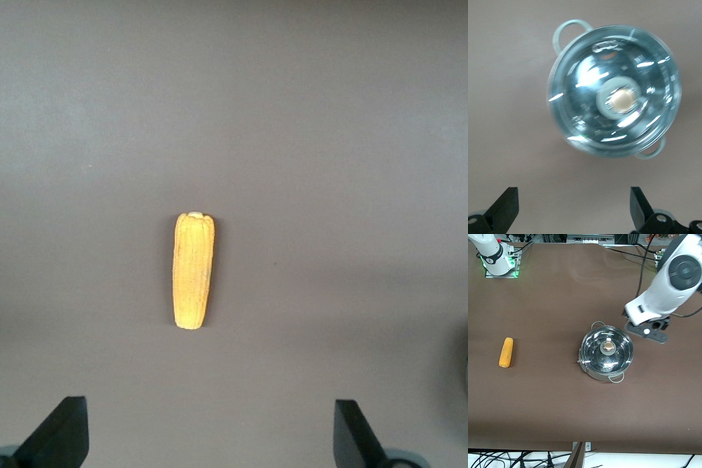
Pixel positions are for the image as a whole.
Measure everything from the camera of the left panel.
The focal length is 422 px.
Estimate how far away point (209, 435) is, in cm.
62.9
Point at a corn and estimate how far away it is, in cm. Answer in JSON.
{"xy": [193, 270], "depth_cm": 53.5}
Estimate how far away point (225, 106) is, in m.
0.544
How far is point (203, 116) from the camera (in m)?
0.546
